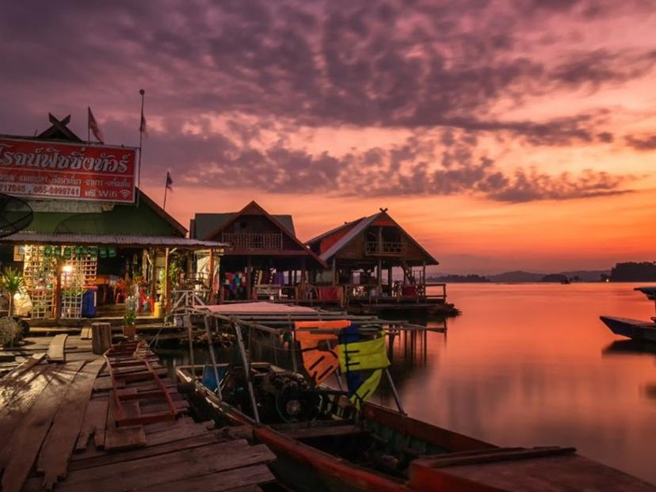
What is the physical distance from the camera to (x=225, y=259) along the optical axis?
3953cm

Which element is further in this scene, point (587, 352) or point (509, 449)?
point (587, 352)

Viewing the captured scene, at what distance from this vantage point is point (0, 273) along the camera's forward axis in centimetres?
2042

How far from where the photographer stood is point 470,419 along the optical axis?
15.9m

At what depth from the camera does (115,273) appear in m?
31.0

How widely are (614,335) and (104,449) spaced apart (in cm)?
4081

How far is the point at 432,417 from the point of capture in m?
16.0

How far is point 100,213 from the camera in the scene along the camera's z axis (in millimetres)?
25234

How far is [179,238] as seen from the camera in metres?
24.2

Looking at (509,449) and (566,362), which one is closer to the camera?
(509,449)

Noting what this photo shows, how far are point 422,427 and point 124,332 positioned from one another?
48.0 feet

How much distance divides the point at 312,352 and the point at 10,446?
166 inches

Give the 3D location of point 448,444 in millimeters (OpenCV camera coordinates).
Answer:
(1654, 2711, 7395)

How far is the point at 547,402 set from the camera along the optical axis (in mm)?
18141

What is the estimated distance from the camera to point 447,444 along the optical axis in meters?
7.41

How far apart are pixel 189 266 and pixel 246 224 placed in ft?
33.5

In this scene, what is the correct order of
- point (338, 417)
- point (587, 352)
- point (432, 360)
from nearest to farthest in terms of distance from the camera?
point (338, 417)
point (432, 360)
point (587, 352)

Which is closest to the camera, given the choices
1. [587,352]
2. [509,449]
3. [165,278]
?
[509,449]

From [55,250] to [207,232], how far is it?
65.5ft

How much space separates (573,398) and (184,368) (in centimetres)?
1328

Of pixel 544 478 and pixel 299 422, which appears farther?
pixel 299 422

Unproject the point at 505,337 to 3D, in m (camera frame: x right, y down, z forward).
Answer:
(12.52, 6.47, 38.03)

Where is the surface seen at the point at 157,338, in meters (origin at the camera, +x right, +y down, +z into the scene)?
(-6.64, 3.61, 21.02)
